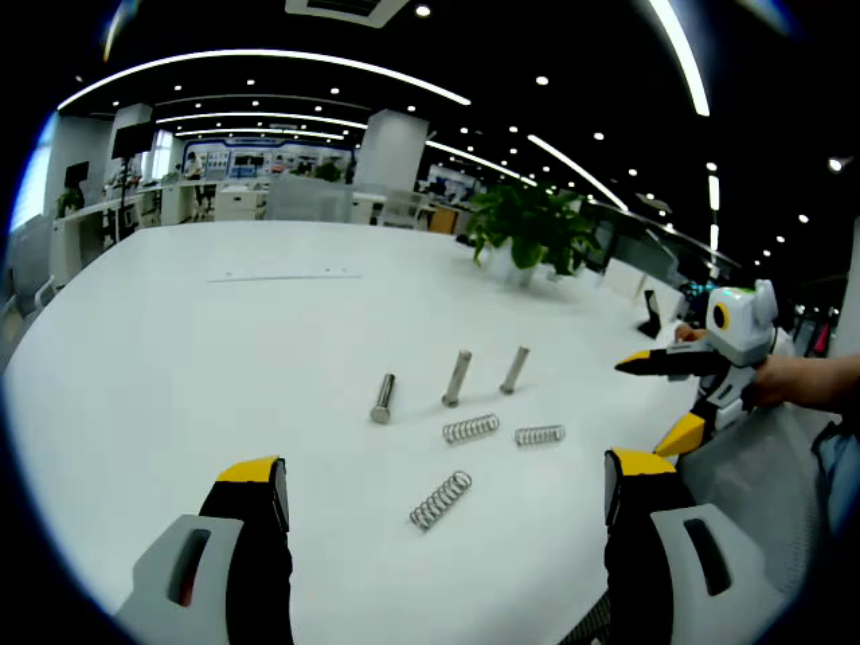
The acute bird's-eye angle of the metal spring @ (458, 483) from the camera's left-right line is 50°.
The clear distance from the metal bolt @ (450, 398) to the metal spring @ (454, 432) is 0.026 m.
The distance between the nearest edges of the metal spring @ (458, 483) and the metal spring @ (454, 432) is 0.033 m.
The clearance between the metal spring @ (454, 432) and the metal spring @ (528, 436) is 0.019 m.
